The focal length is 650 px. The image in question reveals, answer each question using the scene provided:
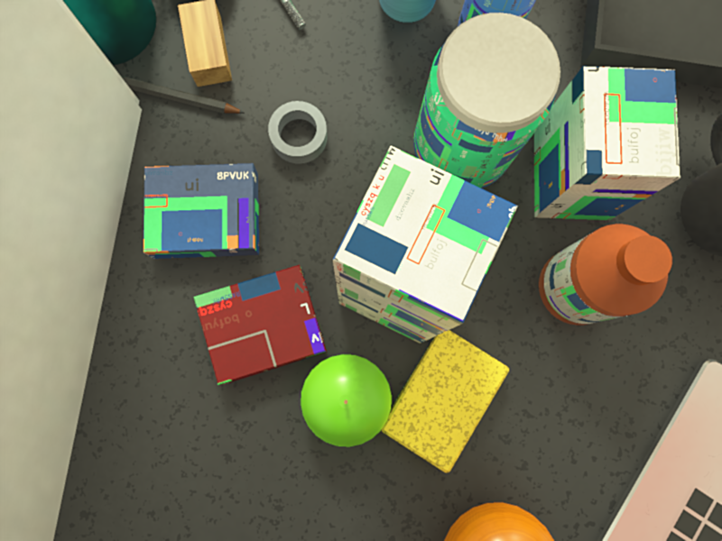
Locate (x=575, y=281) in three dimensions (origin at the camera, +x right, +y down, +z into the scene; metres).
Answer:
(0.149, 0.008, 0.453)

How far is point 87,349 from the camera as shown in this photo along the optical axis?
0.513m

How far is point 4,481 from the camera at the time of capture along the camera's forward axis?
413mm

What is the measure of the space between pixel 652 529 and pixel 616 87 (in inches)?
12.98

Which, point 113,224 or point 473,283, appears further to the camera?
point 113,224

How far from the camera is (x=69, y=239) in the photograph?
457 millimetres

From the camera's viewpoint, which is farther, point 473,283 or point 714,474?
point 714,474

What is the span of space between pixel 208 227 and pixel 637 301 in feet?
1.046

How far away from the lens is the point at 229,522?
504 mm

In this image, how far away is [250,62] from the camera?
1.852 feet

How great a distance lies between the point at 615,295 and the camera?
433mm

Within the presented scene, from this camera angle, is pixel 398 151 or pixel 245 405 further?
pixel 245 405

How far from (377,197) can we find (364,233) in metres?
0.020

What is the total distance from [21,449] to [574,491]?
404 millimetres

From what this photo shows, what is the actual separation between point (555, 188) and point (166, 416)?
1.147 ft

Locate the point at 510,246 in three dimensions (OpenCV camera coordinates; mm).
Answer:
(124, -20, 542)

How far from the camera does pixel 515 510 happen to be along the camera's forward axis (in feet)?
1.515

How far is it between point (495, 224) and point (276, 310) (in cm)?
22.3

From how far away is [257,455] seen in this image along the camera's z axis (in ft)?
1.680

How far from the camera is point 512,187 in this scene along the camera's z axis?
0.550 meters

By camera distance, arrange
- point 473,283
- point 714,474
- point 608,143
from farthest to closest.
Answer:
point 714,474 > point 608,143 > point 473,283

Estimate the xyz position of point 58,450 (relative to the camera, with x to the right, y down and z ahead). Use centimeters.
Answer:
(-22.6, 13.4, 48.6)

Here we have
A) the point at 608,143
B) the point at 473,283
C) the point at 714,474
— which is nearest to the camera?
the point at 473,283
